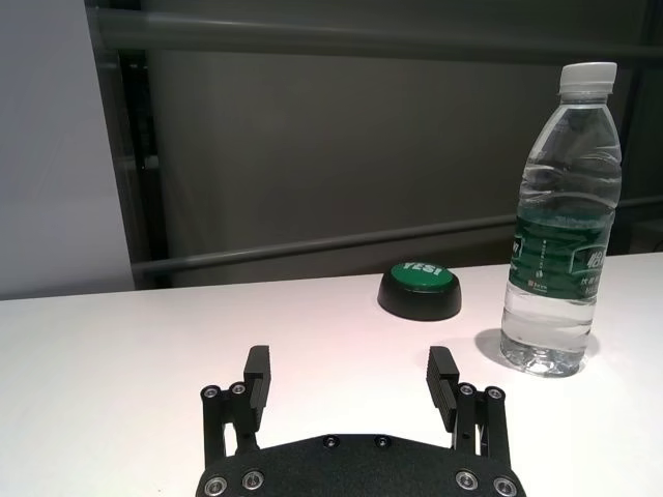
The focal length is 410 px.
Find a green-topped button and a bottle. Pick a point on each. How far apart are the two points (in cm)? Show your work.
Green-topped button: pixel (418, 290), depth ≈ 39.2 cm
Bottle: pixel (572, 176), depth ≈ 26.5 cm
Difference across the image ≈ 11.5 cm
Depth difference = 39.2 - 26.5 = 12.7 cm
Total distance = sqrt(difference across the image^2 + depth difference^2) = sqrt(11.5^2 + 12.7^2) = 17.1 cm
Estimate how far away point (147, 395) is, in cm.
29.2
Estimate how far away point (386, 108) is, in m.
0.890
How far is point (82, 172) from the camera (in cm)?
43.2
